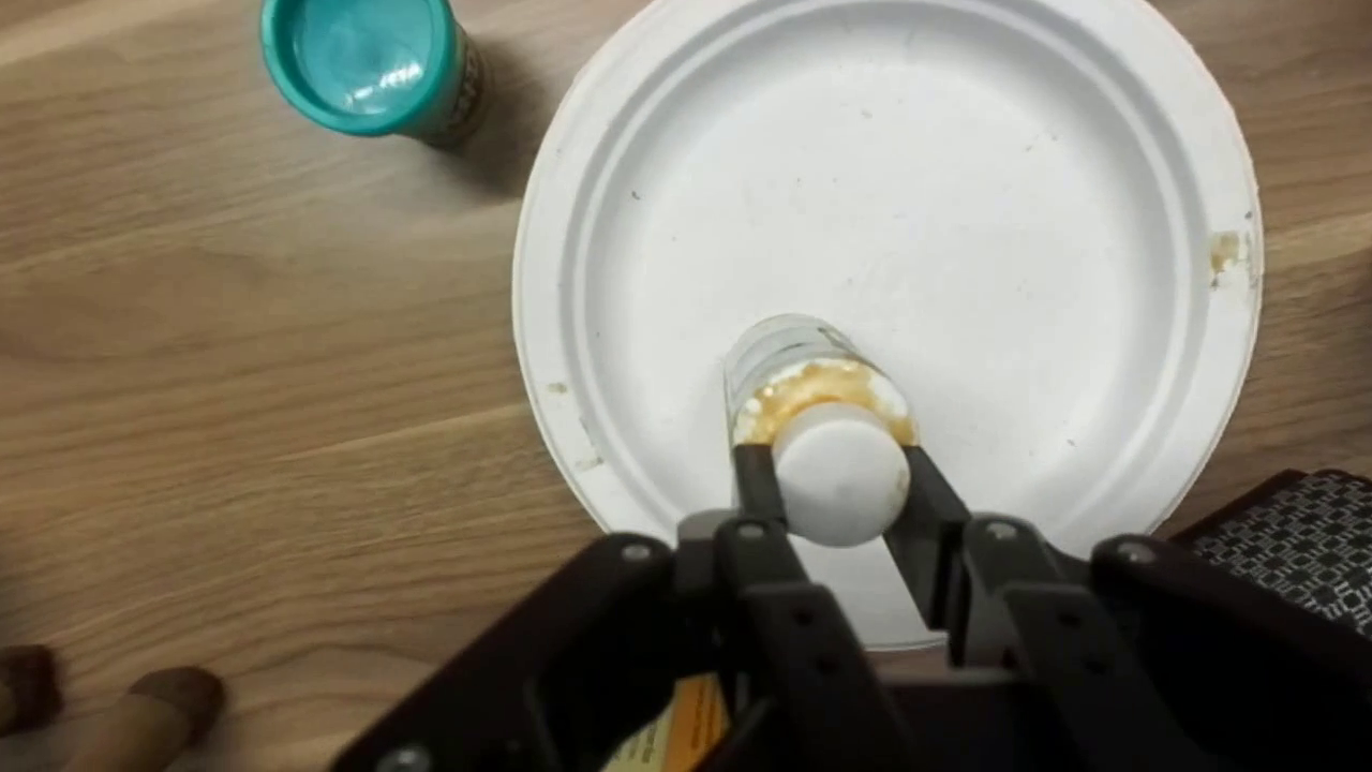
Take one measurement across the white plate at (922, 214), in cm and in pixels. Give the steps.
Actual size: about 21.6 cm
Opposite edges: (515, 277), (1261, 277)
Apparent size = 1261 - 515 = 746 px
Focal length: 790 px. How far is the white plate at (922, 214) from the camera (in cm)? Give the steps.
Distance = focal length * actual size / apparent size = 790 * 21.6 / 746 = 22.9 cm
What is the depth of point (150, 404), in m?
0.279
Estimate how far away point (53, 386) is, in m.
0.281
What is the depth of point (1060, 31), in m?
0.216
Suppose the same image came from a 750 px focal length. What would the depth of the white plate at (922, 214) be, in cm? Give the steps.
Distance = focal length * actual size / apparent size = 750 * 21.6 / 746 = 21.7 cm
